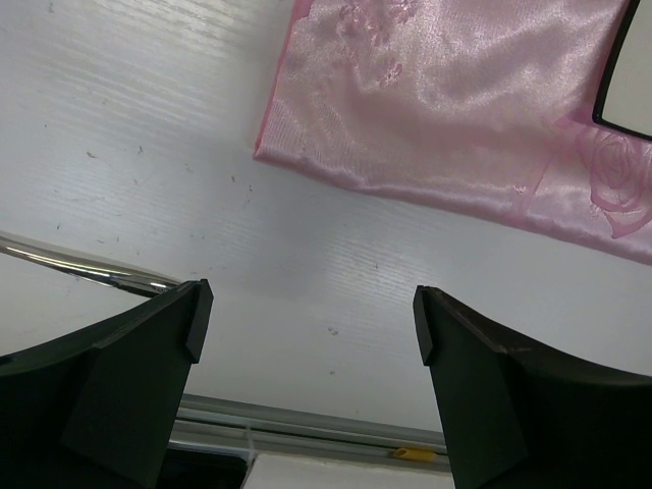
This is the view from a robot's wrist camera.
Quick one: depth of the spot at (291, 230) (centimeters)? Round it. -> Around 25 centimeters
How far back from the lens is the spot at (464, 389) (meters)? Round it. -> Around 0.10 meters
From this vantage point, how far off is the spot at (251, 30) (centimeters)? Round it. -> Around 20 centimeters
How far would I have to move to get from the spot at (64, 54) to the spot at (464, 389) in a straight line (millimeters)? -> Around 227 millimeters
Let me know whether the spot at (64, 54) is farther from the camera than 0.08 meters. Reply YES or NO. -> YES
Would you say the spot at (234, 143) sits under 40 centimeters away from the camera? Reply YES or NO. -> YES
